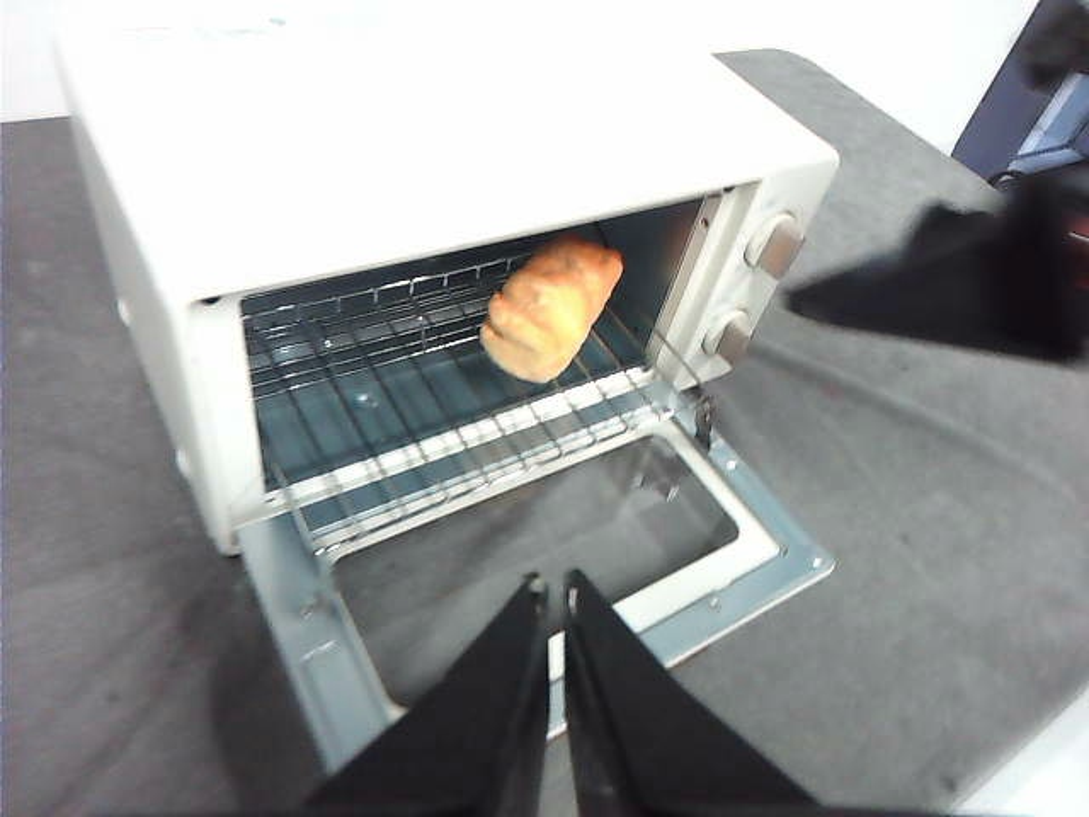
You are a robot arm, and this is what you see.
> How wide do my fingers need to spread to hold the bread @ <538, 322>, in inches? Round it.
2
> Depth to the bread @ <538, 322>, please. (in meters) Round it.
0.43
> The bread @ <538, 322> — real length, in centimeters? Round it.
9
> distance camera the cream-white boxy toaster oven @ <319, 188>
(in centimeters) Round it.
32
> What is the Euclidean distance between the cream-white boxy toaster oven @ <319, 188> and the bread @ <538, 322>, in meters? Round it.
0.15
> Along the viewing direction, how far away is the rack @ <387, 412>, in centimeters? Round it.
48
